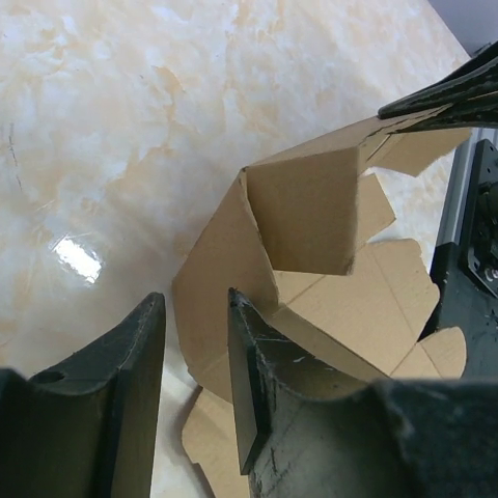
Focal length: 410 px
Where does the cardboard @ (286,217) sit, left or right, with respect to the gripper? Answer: Should be right.
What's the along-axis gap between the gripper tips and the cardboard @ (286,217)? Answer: Estimated 19 mm.
